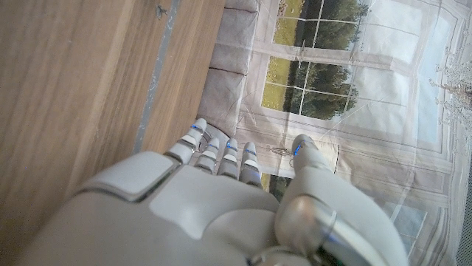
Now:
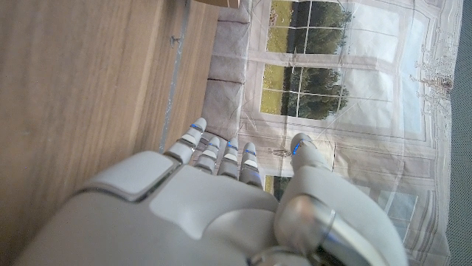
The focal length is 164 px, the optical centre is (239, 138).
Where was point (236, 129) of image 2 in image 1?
[235, 122]
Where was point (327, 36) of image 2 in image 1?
[339, 30]
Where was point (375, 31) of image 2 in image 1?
[393, 28]
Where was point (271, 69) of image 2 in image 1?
[276, 62]
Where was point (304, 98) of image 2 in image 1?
[309, 95]
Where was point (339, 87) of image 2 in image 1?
[348, 86]
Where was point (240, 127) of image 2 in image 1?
[239, 120]
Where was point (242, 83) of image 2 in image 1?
[244, 75]
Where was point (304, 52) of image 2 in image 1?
[313, 46]
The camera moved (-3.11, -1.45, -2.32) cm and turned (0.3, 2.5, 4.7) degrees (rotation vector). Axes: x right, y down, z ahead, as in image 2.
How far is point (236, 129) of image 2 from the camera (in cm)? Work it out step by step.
In image 1: (235, 122)
Lens distortion: small
Corrected for the turn = (235, 122) rotated by (-0.3, -2.5, -4.7) degrees = (227, 124)
Shift in x = 227 − 236 = -9 px, too small to triangulate
Depth ≈ 54.6 cm
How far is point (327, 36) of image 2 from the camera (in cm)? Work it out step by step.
In image 1: (339, 30)
Lens distortion: small, but non-square pixels can throw off triangulation
Depth ≈ 52.1 cm
